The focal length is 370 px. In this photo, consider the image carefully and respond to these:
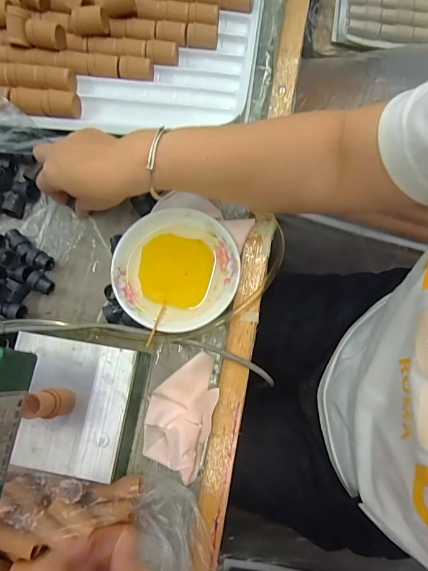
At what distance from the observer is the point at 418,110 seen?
9.80 inches

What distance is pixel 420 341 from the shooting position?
23.9 cm

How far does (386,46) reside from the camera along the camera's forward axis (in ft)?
2.257

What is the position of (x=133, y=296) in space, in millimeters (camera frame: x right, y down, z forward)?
(-87, 16, 397)

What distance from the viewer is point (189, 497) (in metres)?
0.336

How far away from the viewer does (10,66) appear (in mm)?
426

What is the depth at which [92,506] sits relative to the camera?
1.073 ft

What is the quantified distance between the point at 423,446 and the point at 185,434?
0.213 m

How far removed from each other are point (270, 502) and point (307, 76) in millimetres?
688

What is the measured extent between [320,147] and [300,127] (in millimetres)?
25

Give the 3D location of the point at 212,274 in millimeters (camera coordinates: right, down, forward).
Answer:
(-1, -9, 404)

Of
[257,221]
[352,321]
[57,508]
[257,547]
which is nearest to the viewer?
[57,508]

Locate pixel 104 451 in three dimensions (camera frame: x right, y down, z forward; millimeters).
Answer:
(-100, 155, 326)

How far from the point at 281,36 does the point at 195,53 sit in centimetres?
11.1

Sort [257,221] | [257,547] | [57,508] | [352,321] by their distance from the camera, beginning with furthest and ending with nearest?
[257,547] > [352,321] > [257,221] > [57,508]

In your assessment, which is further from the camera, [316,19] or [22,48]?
[316,19]

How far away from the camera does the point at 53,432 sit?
0.335 metres

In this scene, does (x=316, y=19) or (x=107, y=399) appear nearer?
(x=107, y=399)

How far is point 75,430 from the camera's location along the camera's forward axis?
33.8cm

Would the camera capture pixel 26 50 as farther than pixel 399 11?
No

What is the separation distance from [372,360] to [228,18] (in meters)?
0.433

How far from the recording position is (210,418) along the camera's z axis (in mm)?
374

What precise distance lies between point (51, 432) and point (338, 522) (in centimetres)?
32.1
